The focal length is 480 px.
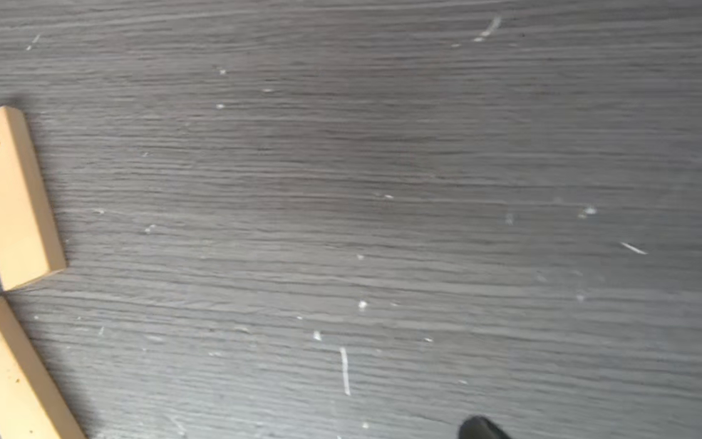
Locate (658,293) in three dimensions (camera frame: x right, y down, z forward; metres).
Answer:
(0.101, 0.022, 0.201)

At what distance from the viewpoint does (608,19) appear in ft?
0.65

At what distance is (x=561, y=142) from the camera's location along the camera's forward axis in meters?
0.20

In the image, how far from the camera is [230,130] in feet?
0.65

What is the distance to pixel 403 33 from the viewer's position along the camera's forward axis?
0.647 feet

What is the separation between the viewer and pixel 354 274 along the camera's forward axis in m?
0.20

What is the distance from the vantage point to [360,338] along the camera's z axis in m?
0.20

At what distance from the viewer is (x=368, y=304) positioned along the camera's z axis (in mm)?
198

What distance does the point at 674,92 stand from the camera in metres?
0.20

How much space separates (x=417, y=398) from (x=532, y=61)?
12.6cm

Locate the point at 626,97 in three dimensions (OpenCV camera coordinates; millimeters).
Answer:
(95, -43, 199)

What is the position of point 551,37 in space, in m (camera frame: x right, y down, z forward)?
(0.072, -0.065, 0.198)

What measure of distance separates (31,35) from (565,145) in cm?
23.4

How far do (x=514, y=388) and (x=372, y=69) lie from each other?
12.3cm

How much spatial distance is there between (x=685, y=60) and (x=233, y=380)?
0.20m

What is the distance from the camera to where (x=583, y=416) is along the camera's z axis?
0.20 meters

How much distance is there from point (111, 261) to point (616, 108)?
8.13 inches

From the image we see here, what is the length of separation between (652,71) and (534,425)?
12.6 centimetres
